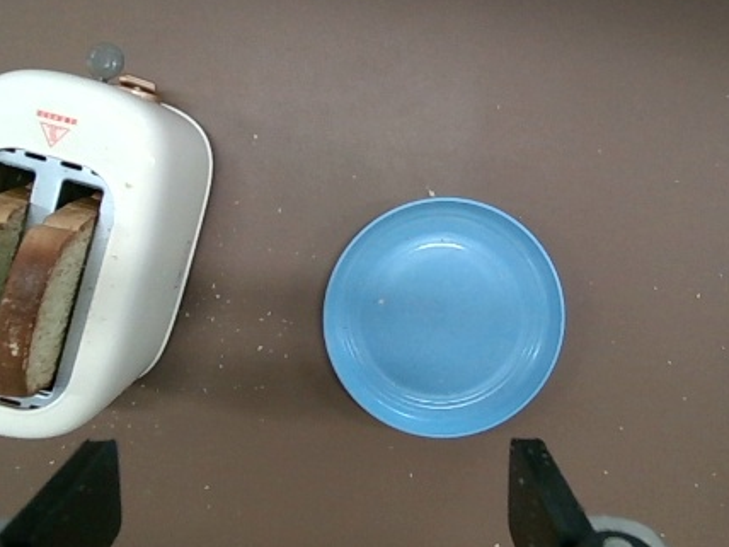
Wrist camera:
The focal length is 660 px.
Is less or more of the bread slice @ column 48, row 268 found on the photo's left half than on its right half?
more
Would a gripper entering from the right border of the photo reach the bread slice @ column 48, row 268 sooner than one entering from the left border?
no
